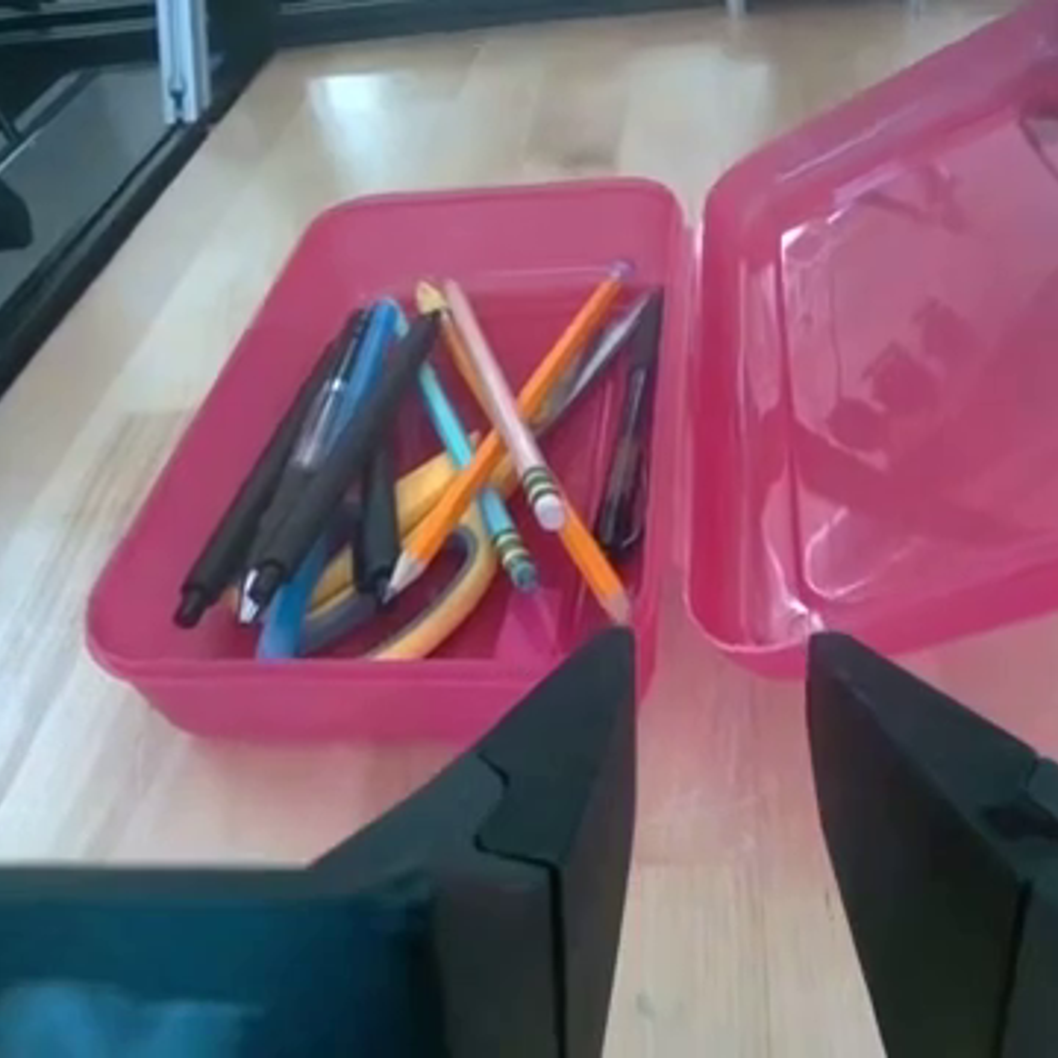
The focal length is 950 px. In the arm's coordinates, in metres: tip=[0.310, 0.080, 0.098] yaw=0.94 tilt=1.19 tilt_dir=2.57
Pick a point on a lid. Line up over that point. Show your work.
Lid: at (1056, 368)
Going straight down, the gripper lands at: (761, 1028)
Gap right in the image ≈ 0.081 m
Gap up in the image ≈ 0.118 m
Image right, in the arm's axes = (cos(yaw), sin(yaw)) = (cos(0.94), sin(0.94)) = (0.590, 0.808)
Image up, in the arm's axes = (-sin(yaw), cos(yaw)) = (-0.808, 0.590)
Move = gap right * image right + gap up * image up = 0.081 * (0.590, 0.808) + 0.118 * (-0.808, 0.590) = (-0.048, 0.135) m
Goal = tip + move = (0.310, 0.080) + (-0.048, 0.135) = (0.262, 0.215) m
Length of the move = sqrt((-0.048)^2 + 0.135^2) = 0.143 m
Lined up already (within 0.02 m)? 0.143 >= 0.02, so no
